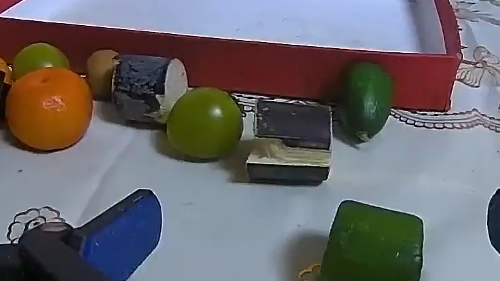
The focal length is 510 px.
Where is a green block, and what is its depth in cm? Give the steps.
Position in the image: (372, 259)
Endpoints: (326, 246), (422, 268)
Apparent size = sqrt((422 - 326)**2 + (268 - 246)**2) = 98 px
Real size ~ 3.2 cm
Depth = focal length * real size / apparent size = 510 * 3.2 / 98 = 16.7 cm
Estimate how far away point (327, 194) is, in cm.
21.9
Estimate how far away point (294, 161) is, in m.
0.211
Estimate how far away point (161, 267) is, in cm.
17.1
